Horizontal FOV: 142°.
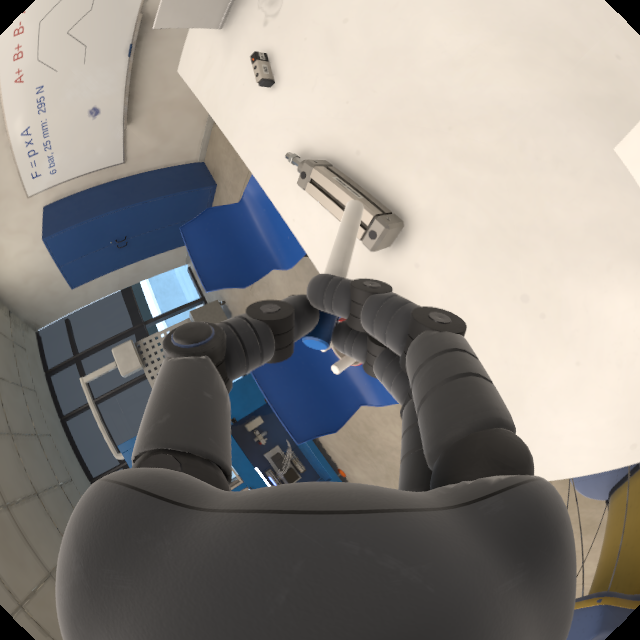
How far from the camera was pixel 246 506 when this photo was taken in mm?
28

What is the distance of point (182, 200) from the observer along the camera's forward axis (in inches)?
82.53

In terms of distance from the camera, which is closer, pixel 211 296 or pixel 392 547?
pixel 392 547

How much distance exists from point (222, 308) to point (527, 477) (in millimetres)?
3638

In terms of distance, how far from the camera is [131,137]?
142.0cm

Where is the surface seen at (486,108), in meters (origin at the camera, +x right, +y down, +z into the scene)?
(0.196, -0.249, 0.185)

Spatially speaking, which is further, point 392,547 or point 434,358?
point 434,358

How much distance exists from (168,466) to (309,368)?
966mm

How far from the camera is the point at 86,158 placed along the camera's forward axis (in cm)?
123.2

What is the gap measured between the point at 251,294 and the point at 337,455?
1968mm

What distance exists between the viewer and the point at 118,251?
2043mm

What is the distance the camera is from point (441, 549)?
0.064 ft

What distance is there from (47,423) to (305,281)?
11.818ft

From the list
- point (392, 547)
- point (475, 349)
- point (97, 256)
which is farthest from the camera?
point (97, 256)

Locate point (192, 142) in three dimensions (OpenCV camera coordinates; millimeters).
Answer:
(-1274, -1774, 1931)

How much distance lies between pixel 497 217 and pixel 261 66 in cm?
54.0

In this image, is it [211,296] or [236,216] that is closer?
[236,216]

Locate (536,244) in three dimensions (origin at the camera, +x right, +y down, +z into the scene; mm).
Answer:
(254, -89, 219)

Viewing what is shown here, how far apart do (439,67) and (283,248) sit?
35.80 inches

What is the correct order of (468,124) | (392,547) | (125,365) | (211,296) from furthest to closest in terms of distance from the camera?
(211,296) > (125,365) > (468,124) > (392,547)

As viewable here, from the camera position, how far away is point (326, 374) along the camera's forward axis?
1013mm

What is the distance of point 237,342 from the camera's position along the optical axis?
102mm

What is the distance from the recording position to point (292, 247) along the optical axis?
39.17 inches
